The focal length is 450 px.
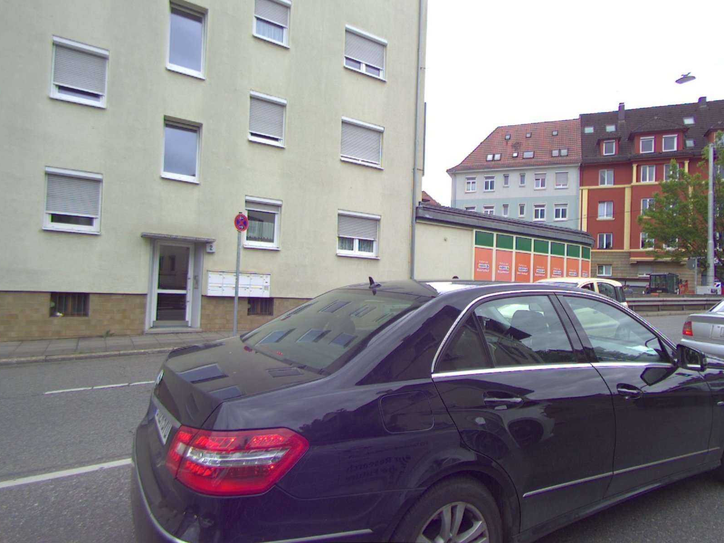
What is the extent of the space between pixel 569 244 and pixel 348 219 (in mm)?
11829

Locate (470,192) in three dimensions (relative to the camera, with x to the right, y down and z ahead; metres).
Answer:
(12.84, -8.94, 52.36)

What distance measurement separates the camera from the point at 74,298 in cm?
1070

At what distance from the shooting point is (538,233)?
64.4 ft

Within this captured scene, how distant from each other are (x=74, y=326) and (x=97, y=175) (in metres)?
3.46

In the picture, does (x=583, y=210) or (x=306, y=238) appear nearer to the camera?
(x=306, y=238)

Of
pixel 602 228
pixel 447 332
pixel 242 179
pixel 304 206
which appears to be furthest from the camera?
pixel 602 228

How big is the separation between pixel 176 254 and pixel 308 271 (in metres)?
5.65

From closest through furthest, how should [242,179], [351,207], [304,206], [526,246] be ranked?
[242,179], [304,206], [351,207], [526,246]

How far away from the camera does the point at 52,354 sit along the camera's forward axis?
8477 millimetres

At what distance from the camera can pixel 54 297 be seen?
10.5 metres

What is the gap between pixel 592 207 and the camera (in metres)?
47.3

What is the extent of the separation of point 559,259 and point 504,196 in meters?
32.5

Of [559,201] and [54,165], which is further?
[559,201]

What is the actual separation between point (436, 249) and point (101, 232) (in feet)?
34.6

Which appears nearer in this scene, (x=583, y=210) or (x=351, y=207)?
(x=351, y=207)

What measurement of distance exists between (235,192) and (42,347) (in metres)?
5.73

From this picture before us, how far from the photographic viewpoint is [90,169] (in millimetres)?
10697

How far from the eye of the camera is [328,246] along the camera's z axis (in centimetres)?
1398

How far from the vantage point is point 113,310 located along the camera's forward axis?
36.0 ft

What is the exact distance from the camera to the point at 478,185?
171 ft

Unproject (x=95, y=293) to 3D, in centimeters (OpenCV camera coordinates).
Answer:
(-634, 50, 1078)

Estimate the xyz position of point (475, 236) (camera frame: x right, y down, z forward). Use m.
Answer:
(4.47, -1.33, 17.37)
